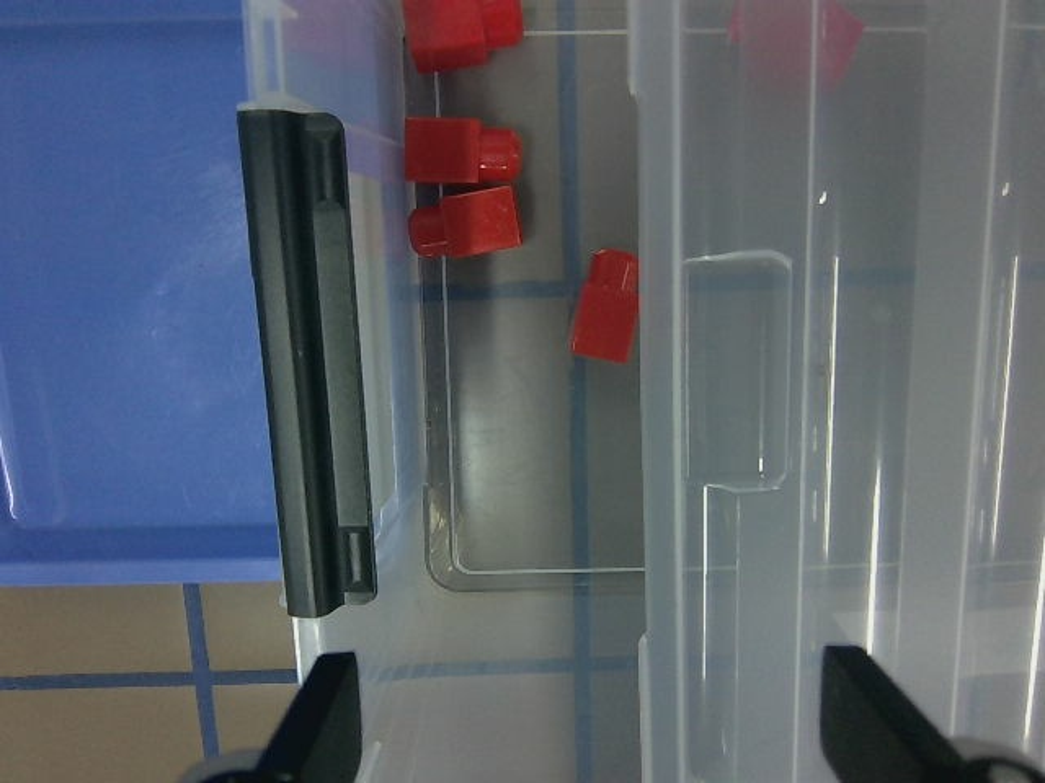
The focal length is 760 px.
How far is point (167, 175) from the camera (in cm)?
41.2
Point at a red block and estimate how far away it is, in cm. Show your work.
Pixel: (608, 309)
Endpoints: (598, 357), (619, 252)
Span in pixels = sqrt((619 - 598)^2 + (357 - 252)^2) = 107 px
Real span ≈ 5.6 cm
Depth = focal length * real span / span in pixels = 760 * 5.6 / 107 = 39.8 cm
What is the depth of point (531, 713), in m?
0.479
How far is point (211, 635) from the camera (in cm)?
46.6
